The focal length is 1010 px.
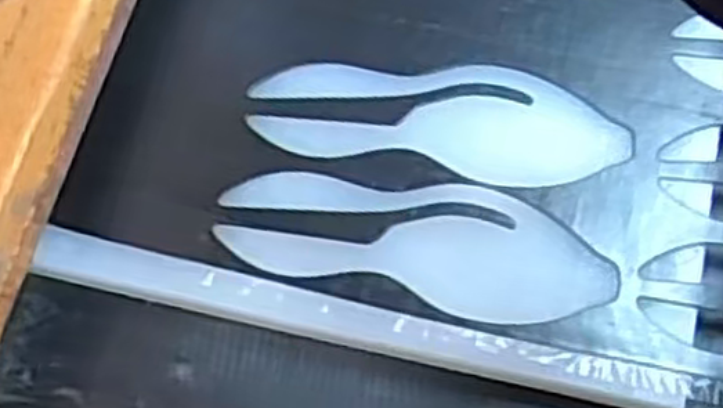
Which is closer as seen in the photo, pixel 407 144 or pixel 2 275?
pixel 2 275

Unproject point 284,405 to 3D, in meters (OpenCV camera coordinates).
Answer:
(-0.054, 0.140, 0.697)

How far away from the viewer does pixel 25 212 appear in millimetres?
652

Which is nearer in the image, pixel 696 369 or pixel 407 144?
pixel 696 369

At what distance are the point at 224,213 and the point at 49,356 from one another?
15.8 cm

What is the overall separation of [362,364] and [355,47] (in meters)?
0.238

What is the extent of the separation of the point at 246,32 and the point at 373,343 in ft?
0.830

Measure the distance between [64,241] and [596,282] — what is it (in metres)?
0.375

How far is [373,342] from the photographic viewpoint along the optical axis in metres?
0.691

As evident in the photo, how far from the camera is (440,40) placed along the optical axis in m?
0.773

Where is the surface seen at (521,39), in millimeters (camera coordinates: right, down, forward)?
(124, -127, 778)

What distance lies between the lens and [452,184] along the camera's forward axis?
72.5 cm

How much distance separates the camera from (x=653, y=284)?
691 millimetres

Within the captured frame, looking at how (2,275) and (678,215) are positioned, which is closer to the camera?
(2,275)

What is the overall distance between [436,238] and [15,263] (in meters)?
0.279

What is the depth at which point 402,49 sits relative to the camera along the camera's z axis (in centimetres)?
76.8

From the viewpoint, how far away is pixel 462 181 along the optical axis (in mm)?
726

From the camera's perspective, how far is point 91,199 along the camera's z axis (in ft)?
2.361

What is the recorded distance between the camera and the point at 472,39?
30.54 inches

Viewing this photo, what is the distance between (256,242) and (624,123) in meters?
0.283

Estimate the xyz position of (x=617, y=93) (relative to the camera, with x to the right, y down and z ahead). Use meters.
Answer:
(0.192, -0.083, 0.753)
